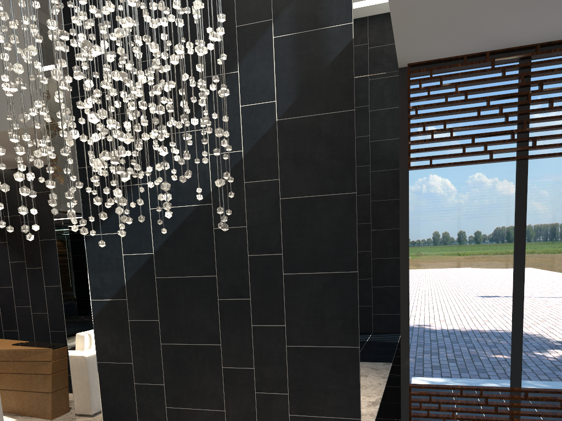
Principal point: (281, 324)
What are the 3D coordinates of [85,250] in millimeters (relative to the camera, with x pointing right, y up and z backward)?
(-1683, 637, -4082)

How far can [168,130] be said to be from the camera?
3694 mm

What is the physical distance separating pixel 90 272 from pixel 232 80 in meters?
1.97

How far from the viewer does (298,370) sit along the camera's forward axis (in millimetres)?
3677

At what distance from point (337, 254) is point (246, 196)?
82 cm

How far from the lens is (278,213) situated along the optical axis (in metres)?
3.54

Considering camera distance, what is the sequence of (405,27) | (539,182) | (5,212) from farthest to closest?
(5,212) > (539,182) > (405,27)

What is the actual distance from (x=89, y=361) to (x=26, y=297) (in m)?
2.37

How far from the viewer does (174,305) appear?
12.8 ft

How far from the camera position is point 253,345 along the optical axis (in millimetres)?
3758

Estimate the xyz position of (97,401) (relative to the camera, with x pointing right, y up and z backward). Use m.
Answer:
(-1.66, -0.70, -4.28)

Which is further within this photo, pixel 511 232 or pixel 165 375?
pixel 165 375

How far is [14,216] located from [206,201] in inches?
136

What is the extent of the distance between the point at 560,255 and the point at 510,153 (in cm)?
73

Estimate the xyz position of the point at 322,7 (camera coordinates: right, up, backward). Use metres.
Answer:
(0.29, 2.16, -3.23)

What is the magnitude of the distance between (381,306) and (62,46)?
2.42 metres

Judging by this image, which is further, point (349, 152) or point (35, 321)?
point (35, 321)

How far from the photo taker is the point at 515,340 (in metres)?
3.14

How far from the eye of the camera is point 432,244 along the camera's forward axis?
3251mm

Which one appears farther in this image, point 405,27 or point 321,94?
point 321,94

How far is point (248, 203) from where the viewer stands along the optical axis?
11.8 feet

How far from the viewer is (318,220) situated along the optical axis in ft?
11.4

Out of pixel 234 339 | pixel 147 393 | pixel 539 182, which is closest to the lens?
pixel 539 182
